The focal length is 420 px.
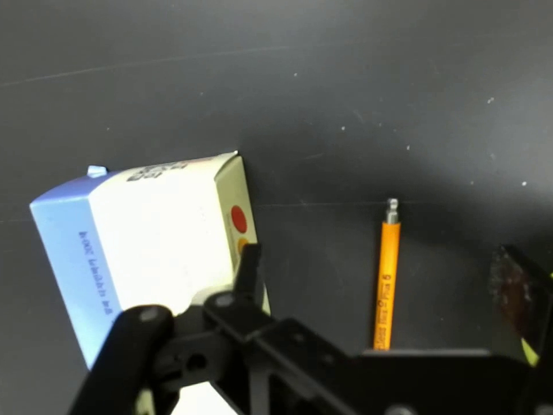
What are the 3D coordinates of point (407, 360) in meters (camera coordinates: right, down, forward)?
(0.029, 0.034, 0.093)

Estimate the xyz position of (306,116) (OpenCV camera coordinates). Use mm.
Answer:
(13, -39, 181)

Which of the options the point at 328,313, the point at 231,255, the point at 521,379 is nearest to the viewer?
the point at 521,379

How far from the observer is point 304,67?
0.175 m

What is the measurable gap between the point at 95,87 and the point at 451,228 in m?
0.171

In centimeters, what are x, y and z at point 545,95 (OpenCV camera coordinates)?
(10.9, -4.5, 16.5)

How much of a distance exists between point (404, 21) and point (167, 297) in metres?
0.142

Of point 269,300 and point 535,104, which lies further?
point 269,300

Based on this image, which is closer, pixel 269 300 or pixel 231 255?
pixel 231 255

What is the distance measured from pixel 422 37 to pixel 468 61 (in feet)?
0.069

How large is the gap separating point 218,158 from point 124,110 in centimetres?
4.8

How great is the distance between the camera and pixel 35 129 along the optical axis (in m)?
0.201

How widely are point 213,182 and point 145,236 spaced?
3.4 centimetres

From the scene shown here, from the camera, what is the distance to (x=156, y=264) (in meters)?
0.162

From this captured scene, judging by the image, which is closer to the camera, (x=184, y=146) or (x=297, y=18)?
(x=297, y=18)

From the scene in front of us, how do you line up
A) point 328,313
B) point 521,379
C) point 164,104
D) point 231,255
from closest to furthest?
point 521,379
point 231,255
point 164,104
point 328,313

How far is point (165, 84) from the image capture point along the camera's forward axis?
18.6 centimetres

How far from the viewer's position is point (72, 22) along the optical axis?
0.183 meters

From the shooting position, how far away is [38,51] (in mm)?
189

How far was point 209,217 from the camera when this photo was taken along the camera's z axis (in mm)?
155

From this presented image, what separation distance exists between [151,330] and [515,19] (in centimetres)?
16.8

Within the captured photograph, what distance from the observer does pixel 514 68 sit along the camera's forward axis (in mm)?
164

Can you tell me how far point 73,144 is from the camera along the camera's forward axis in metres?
0.200
